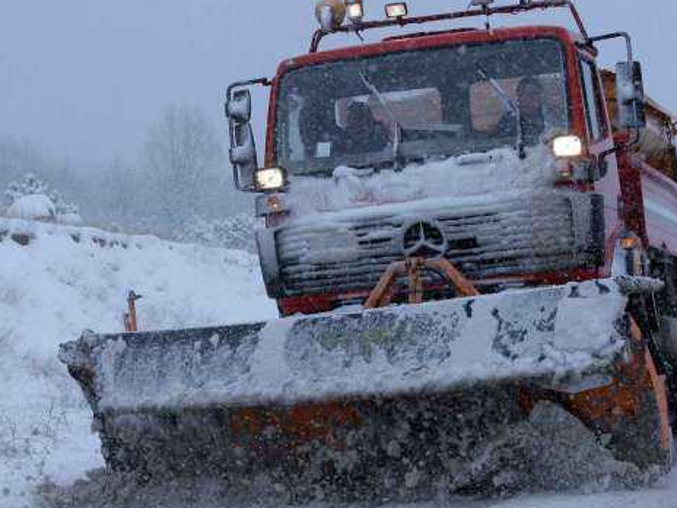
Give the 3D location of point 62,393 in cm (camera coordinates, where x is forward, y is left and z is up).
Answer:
(1147, 259, -131)

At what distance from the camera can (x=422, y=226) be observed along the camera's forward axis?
6354 millimetres

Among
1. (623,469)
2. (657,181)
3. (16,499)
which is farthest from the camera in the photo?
(657,181)

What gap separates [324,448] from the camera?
5.76 m

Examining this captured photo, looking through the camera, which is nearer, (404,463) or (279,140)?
(404,463)

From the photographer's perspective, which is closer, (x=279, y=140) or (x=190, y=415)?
(x=190, y=415)

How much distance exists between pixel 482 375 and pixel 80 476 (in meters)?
3.00

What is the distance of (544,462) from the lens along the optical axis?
17.9ft

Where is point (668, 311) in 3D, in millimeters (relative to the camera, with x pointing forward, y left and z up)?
(8635, -2310, -403)

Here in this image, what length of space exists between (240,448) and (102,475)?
97cm

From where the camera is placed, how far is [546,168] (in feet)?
20.9

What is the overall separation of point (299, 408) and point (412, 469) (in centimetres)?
58

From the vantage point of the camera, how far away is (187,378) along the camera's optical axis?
5.86 meters

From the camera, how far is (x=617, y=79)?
22.4 feet

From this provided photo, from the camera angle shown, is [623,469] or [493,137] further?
[493,137]

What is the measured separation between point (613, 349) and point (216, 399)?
71.1 inches

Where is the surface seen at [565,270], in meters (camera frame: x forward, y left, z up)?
(6.33, -1.17, -0.09)

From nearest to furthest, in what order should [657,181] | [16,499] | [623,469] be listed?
[623,469] → [16,499] → [657,181]

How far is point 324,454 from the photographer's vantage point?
578 cm

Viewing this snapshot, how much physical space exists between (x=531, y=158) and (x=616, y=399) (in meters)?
1.62

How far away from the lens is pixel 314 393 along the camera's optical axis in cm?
537

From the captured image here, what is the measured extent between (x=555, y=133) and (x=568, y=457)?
1.95 m

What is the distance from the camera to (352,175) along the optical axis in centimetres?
671
